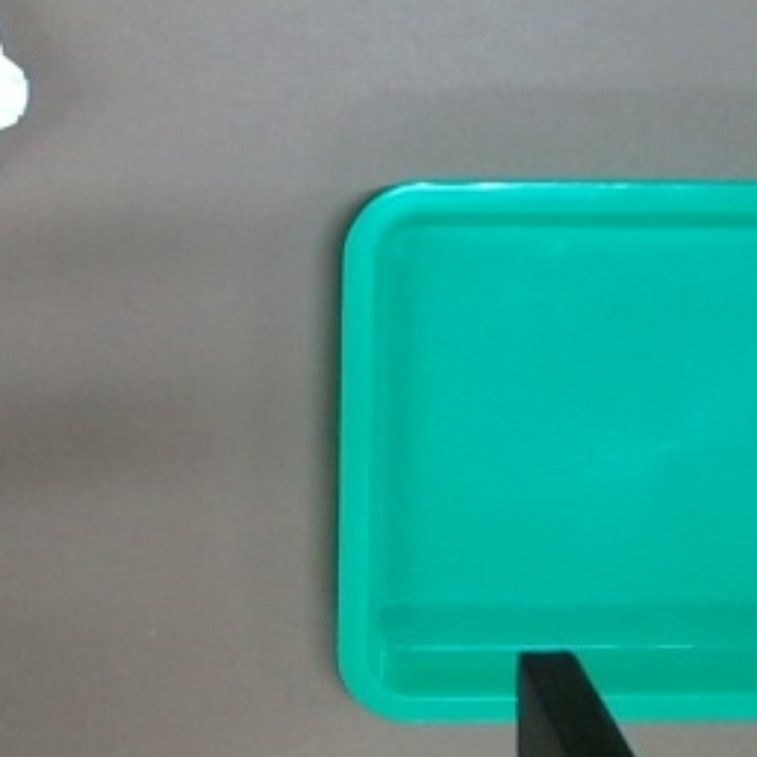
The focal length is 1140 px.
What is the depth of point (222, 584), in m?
0.570
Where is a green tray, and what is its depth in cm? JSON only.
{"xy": [699, 434], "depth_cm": 56.2}
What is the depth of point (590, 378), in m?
0.557
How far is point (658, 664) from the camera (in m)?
0.567
